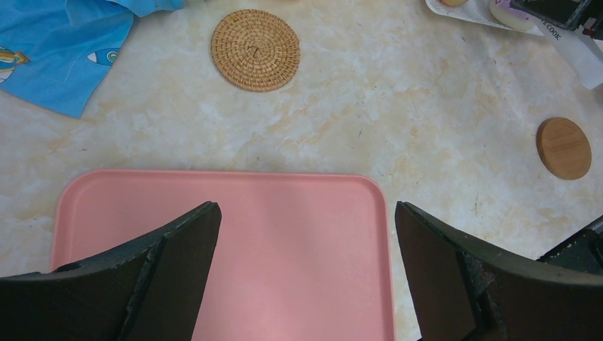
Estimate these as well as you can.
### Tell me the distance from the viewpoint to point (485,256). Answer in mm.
That's 81 millimeters.

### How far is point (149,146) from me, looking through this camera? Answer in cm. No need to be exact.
30 centimeters from the camera.

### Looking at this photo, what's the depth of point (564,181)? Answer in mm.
Roughly 417 millimeters.

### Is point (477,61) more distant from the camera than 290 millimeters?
Yes.

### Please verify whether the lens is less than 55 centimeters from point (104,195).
Yes.

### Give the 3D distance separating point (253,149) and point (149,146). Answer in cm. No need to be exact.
10 centimeters or so.

